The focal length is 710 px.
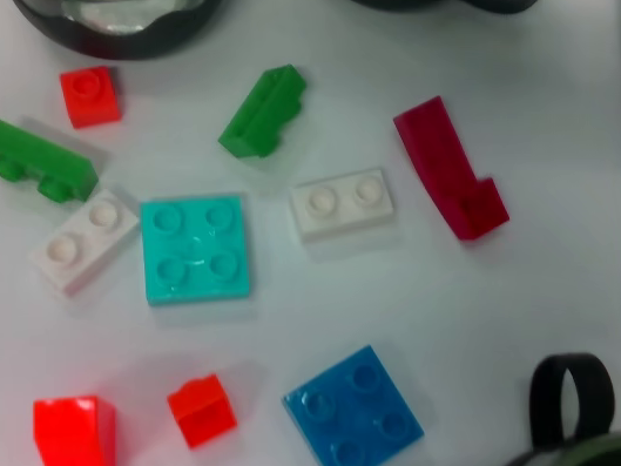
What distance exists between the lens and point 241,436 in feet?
0.703

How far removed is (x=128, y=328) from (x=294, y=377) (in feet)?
0.176

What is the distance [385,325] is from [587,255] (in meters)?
0.077

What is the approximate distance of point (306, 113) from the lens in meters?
0.252

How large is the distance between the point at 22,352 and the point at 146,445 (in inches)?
1.83

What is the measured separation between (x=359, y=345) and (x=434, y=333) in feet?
0.083

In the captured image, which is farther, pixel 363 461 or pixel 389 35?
pixel 389 35

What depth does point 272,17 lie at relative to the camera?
0.263m

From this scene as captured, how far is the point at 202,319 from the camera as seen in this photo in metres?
0.224

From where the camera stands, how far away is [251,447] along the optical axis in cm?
21.4

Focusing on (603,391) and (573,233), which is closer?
(603,391)

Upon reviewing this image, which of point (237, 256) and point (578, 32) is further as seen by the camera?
point (578, 32)

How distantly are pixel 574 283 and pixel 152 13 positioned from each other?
166 millimetres

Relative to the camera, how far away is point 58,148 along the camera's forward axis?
224 millimetres

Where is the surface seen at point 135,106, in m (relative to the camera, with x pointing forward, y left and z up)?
(0.245, 0.060, 0.043)

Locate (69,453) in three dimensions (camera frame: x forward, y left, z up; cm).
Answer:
(18.6, 6.3, -5.8)

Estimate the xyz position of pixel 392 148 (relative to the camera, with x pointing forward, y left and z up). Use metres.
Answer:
(0.252, -0.029, 0.030)

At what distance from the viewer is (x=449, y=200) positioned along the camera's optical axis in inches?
9.37

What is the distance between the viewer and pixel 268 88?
0.793 feet

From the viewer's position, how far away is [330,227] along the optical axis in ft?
0.768

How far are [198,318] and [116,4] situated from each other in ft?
0.330
